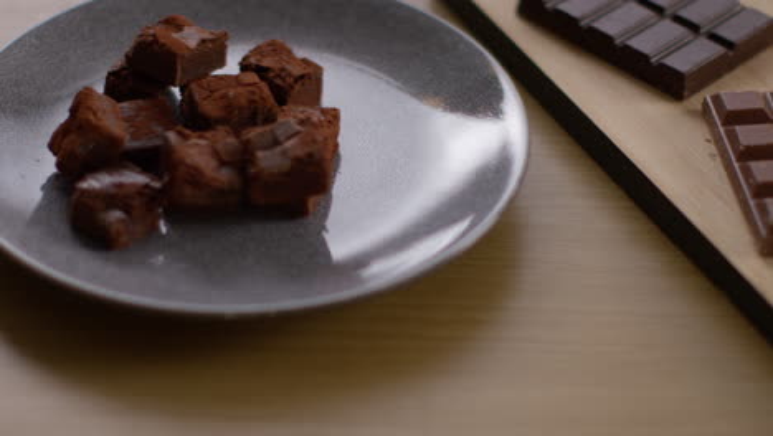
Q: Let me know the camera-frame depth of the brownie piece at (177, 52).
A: ~53 centimetres.
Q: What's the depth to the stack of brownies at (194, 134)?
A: ~51 centimetres.
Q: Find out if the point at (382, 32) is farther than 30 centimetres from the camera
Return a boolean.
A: True
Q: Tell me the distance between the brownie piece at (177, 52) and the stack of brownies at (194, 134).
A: ~4 centimetres.
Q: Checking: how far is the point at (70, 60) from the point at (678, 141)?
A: ~27 centimetres.
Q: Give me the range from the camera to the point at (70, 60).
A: ~58 centimetres.
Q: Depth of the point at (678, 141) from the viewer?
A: ~58 centimetres.
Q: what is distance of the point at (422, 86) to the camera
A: ~58 centimetres.
